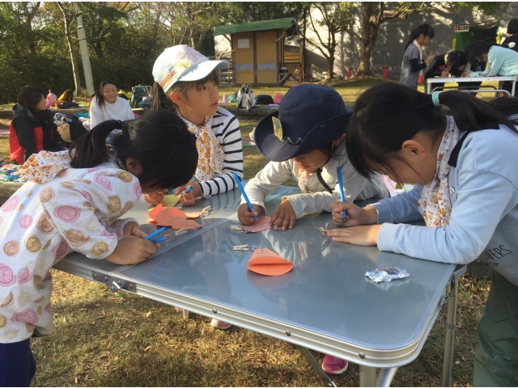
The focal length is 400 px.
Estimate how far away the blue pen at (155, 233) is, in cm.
113.7
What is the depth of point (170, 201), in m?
1.571
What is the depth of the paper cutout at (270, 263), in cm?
95.6
